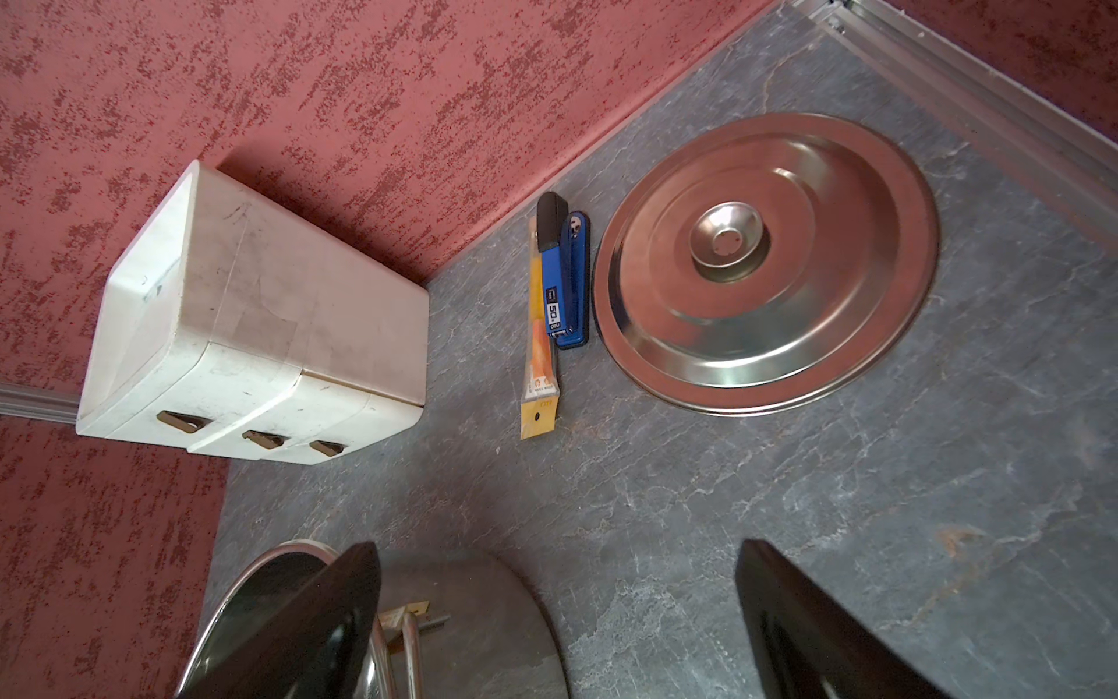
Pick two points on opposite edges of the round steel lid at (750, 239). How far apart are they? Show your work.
Actual size: about 25.3 cm
Edges: (690, 143), (841, 384)
Apparent size = sqrt((841 - 690)^2 + (384 - 143)^2) = 284 px
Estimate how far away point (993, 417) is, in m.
0.224
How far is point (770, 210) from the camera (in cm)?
31.9
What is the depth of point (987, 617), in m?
0.203
